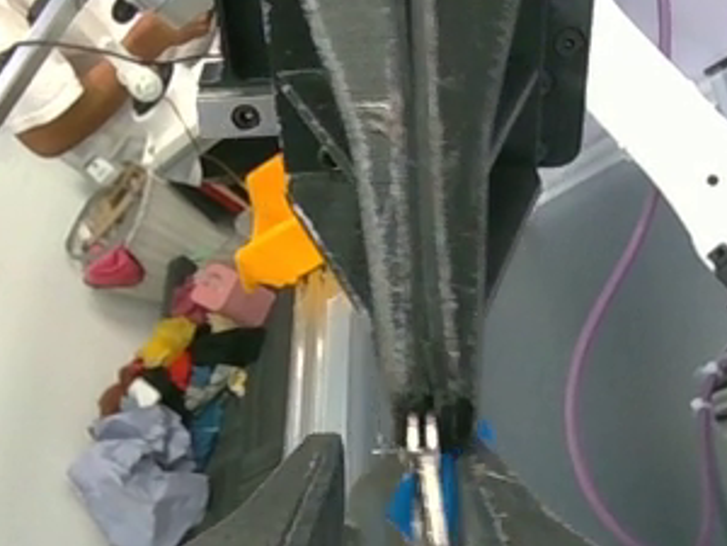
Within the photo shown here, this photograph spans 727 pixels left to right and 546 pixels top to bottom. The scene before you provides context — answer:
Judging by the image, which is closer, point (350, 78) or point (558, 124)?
point (350, 78)

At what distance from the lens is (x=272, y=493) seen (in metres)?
0.115

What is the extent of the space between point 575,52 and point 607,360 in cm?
56.0

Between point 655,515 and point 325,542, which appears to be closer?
point 325,542

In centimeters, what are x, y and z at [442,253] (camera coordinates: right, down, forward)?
(1.1, -0.3, 13.3)

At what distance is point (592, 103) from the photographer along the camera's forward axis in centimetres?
52.3

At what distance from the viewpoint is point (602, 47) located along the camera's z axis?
520mm

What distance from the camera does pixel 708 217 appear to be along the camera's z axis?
1.634 ft

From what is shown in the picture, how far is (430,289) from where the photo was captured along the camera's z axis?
0.132m

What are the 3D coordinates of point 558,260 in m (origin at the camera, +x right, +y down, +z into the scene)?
(0.166, -0.010, 0.805)

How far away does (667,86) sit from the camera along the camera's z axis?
50.9 centimetres

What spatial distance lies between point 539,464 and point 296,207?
57.1 centimetres

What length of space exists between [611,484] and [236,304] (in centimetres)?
202.7

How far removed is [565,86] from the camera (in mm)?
190

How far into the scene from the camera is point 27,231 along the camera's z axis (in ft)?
8.903

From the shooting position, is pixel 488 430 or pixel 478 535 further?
pixel 488 430

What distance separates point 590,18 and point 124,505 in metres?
2.373
